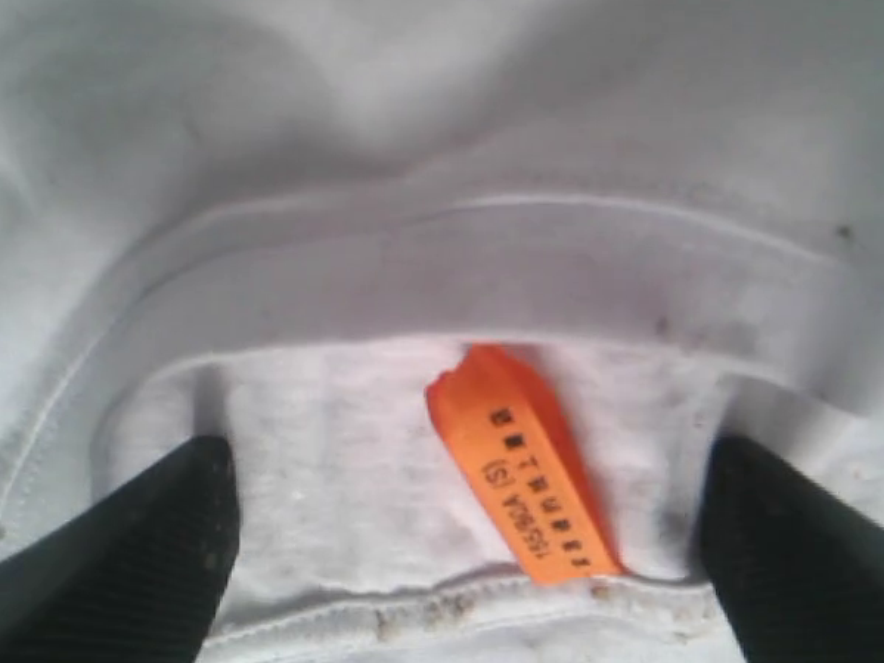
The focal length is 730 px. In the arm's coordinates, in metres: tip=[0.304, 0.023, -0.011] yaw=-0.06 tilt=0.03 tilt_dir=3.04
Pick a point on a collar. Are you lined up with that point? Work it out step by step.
Collar: pixel (472, 236)
Going straight down, the gripper lands at: (479, 491)
Offset right in the image ≈ -0.002 m
Offset up in the image ≈ 0.047 m
Image right, in the arm's axes = (cos(yaw), sin(yaw)) = (cos(-0.06), sin(-0.06)) = (0.998, -0.060)
Image up, in the arm's axes = (-sin(yaw), cos(yaw)) = (0.060, 0.998)
Move = offset right × image right + offset up × image up = -0.002 × (0.998, -0.060) + 0.047 × (0.060, 0.998) = (0.001, 0.047) m
New position = tip + move = (0.304, 0.023) + (0.001, 0.047) = (0.305, 0.070) m
Length of the move = √(0.001² + 0.047²) = 0.047 m
Lined up (within 0.02 m)? 0.047 ≥ 0.02, so no
